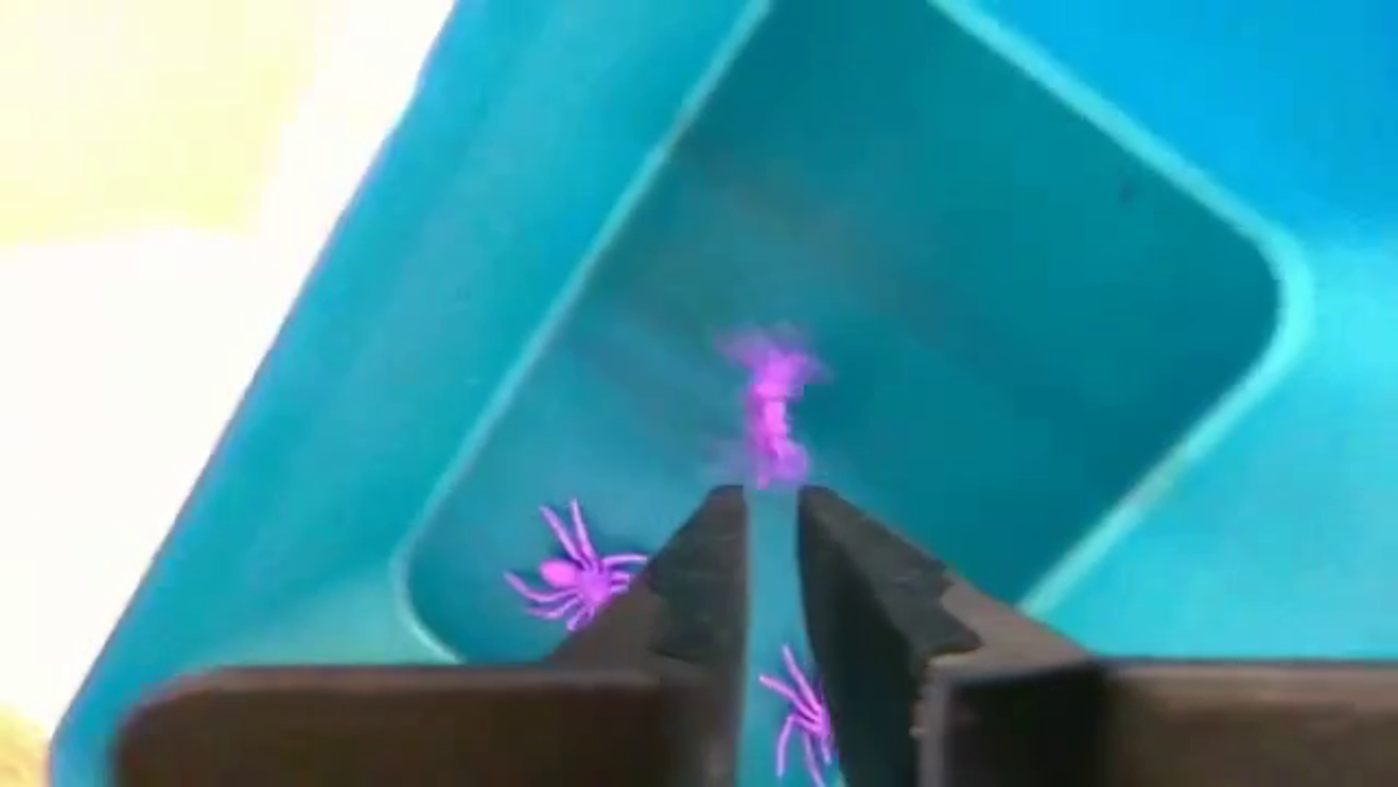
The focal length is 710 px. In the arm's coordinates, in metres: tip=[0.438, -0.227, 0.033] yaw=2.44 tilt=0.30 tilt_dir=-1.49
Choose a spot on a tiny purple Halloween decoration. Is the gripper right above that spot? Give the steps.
Tiny purple Halloween decoration: at (783, 368)
Going straight down, the gripper lands at: (802, 460)
Gap right in the image ≈ -0.004 m
Gap up in the image ≈ 0.019 m
Image right, in the arm's axes = (cos(yaw), sin(yaw)) = (cos(2.44), sin(2.44)) = (-0.764, 0.645)
Image up, in the arm's axes = (-sin(yaw), cos(yaw)) = (-0.645, -0.764)
Move = gap right × image right + gap up × image up = -0.004 × (-0.764, 0.645) + 0.019 × (-0.645, -0.764) = (-0.009, -0.017) m
New position = tip + move = (0.438, -0.227) + (-0.009, -0.017) = (0.429, -0.244) m
Length of the move = √((-0.009)² + (-0.017)²) = 0.019 m
Lined up (within 0.02 m)? 0.019 < 0.02, so yes
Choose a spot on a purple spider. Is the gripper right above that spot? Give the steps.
Purple spider: at (584, 578)
Going straight down, the gripper lands at: (802, 460)
Gap right in the image ≈ -0.047 m
Gap up in the image ≈ -0.029 m
Image right, in the arm's axes = (cos(yaw), sin(yaw)) = (cos(2.44), sin(2.44)) = (-0.764, 0.645)
Image up, in the arm's axes = (-sin(yaw), cos(yaw)) = (-0.645, -0.764)
Move = gap right × image right + gap up × image up = -0.047 × (-0.764, 0.645) + (-0.029) × (-0.645, -0.764) = (0.055, -0.008) m
New position = tip + move = (0.438, -0.227) + (0.055, -0.008) = (0.493, -0.235) m
Length of the move = √(0.055² + (-0.008)²) = 0.056 m
Lined up (within 0.02 m)? 0.056 ≥ 0.02, so no
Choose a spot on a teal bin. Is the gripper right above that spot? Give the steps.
Teal bin: at (671, 173)
Going straight down, the gripper lands at: (802, 460)
Gap right in the image ≈ -0.026 m
Gap up in the image ≈ 0.055 m
Image right, in the arm's axes = (cos(yaw), sin(yaw)) = (cos(2.44), sin(2.44)) = (-0.764, 0.645)
Image up, in the arm's axes = (-sin(yaw), cos(yaw)) = (-0.645, -0.764)
Move = gap right × image right + gap up × image up = -0.026 × (-0.764, 0.645) + 0.055 × (-0.645, -0.764) = (-0.016, -0.059) m
New position = tip + move = (0.438, -0.227) + (-0.016, -0.059) = (0.422, -0.286) m
Length of the move = √((-0.016)² + (-0.059)²) = 0.061 m
Lined up (within 0.02 m)? 0.061 ≥ 0.02, so no
